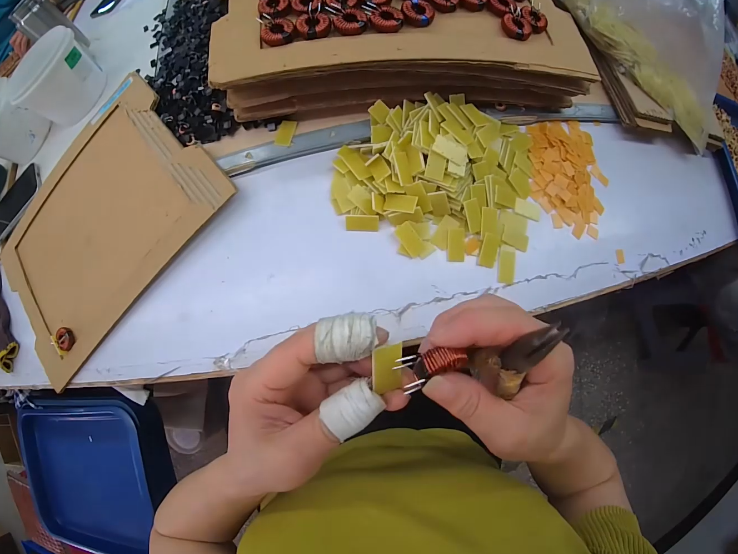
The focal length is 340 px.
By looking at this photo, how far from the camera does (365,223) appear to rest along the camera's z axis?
0.952 feet

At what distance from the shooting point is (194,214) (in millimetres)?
280

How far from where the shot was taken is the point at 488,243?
0.951 ft

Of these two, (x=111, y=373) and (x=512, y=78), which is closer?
(x=512, y=78)

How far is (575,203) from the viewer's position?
29.0cm

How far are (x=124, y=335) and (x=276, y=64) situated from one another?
30.0 cm

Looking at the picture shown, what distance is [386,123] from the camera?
0.277 m

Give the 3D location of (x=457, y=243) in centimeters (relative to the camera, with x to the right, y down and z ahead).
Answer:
(7.8, -2.9, 29.1)

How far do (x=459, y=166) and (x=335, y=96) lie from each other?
12.6 centimetres

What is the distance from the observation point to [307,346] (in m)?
0.150

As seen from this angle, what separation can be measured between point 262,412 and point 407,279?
175mm

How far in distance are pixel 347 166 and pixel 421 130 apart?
74 mm

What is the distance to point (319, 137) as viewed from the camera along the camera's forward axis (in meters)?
0.299

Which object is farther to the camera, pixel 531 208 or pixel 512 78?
pixel 531 208

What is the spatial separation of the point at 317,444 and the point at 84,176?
38.9 centimetres

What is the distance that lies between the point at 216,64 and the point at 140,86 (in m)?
0.169

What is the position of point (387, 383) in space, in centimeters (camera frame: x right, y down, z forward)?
(1.0, 5.1, 16.1)

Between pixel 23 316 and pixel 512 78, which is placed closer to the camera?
pixel 512 78

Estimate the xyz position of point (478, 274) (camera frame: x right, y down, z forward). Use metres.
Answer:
(0.097, -0.003, 0.291)

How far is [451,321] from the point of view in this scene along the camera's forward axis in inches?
5.92

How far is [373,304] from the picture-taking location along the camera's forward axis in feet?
0.947
